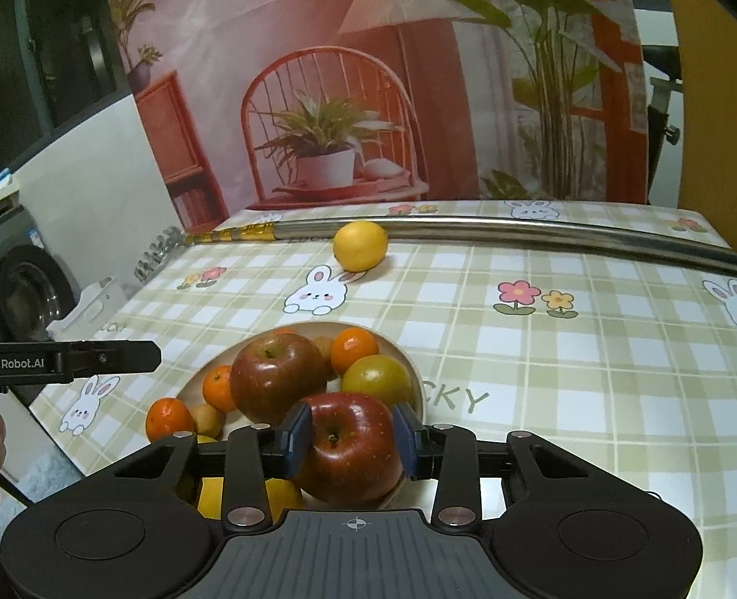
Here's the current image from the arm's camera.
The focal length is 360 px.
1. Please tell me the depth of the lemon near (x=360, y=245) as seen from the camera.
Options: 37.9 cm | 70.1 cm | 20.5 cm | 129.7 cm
37.9 cm
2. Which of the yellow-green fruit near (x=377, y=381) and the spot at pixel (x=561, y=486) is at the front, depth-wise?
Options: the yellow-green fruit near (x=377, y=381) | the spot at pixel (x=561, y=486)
the spot at pixel (x=561, y=486)
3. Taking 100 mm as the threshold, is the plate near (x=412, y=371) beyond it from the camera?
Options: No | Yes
Yes
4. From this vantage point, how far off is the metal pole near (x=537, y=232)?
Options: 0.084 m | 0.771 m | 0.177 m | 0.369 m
0.369 m
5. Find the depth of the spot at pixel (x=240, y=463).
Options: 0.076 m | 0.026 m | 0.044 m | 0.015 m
0.076 m
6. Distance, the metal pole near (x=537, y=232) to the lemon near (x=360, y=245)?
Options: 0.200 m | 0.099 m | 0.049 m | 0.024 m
0.200 m
